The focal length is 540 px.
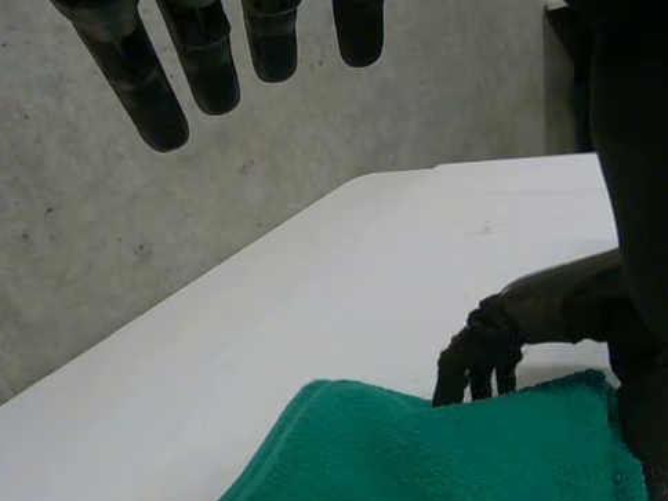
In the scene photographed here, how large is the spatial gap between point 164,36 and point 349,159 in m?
0.387

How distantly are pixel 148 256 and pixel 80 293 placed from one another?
0.097 metres

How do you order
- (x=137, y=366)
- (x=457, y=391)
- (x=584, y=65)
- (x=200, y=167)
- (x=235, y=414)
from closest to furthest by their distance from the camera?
(x=457, y=391) < (x=235, y=414) < (x=137, y=366) < (x=200, y=167) < (x=584, y=65)

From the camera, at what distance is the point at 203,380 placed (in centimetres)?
51.1

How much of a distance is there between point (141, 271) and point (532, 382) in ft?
1.782

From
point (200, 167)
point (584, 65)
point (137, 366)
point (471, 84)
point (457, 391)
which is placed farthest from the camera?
point (584, 65)

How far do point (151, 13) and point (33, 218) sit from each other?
304 millimetres

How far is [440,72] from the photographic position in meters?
1.211

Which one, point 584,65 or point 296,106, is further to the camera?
point 584,65

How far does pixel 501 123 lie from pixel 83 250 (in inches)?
43.77

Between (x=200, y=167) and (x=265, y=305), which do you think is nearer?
(x=265, y=305)

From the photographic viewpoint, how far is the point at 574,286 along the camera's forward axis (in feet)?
0.823

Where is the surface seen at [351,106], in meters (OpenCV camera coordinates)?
(0.033, -0.265, 1.010)

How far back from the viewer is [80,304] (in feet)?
2.233

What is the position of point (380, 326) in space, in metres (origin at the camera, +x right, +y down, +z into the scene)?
(0.043, 0.070, 0.493)

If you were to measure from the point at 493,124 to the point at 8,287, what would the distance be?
1.154m

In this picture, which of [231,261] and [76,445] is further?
[231,261]

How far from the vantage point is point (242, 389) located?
18.61 inches

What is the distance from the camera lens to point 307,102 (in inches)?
36.70

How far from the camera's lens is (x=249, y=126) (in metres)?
0.848

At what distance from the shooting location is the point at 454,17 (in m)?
1.241

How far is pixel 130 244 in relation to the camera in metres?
0.722

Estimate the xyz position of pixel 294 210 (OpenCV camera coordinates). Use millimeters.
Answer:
(-64, -67, 920)
